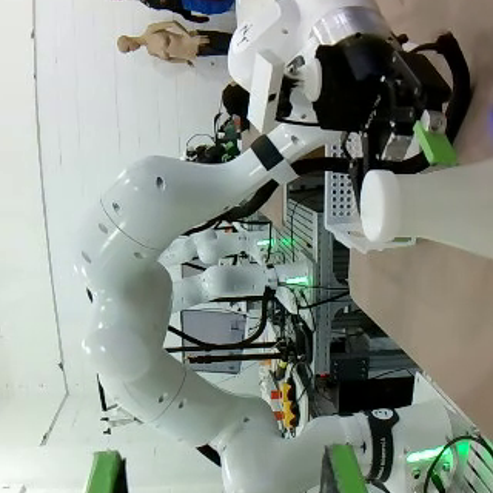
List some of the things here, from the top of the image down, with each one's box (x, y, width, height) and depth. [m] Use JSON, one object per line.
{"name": "mannequin", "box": [117, 22, 114, 43], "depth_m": 3.492}
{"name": "white plastic basket", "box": [324, 145, 92, 108], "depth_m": 0.870}

